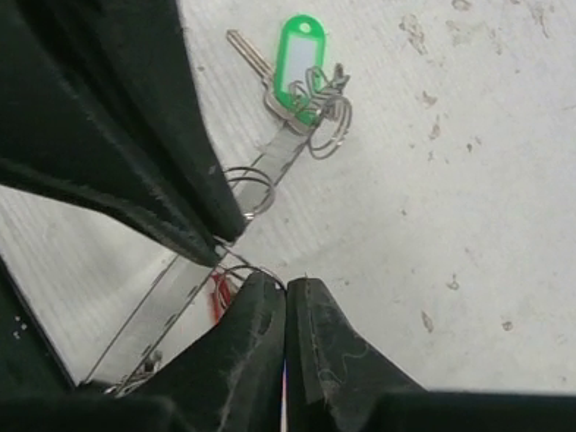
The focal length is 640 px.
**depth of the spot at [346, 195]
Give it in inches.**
12

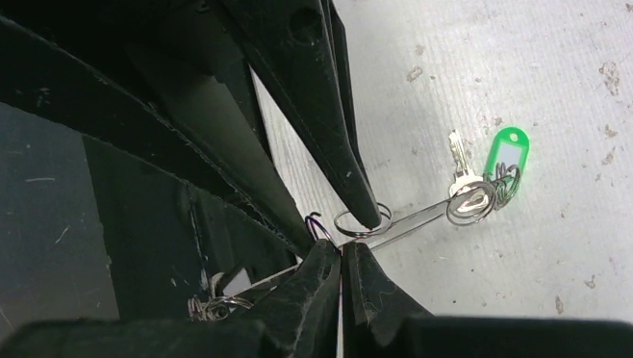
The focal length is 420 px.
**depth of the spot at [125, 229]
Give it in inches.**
12

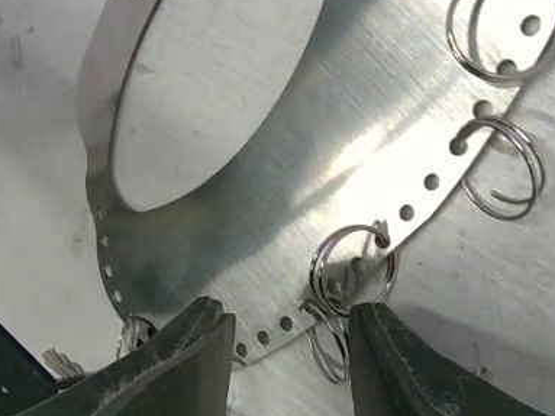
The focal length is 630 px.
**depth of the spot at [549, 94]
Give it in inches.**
5

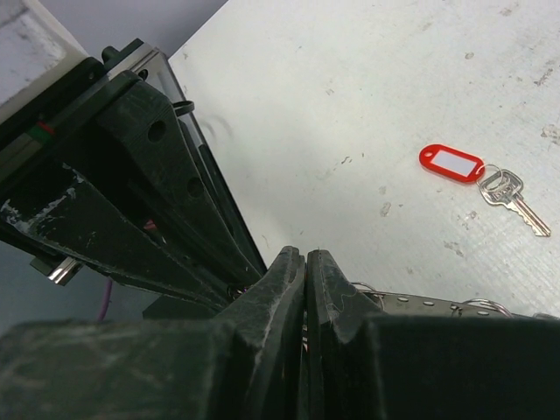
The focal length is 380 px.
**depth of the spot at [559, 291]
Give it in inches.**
8

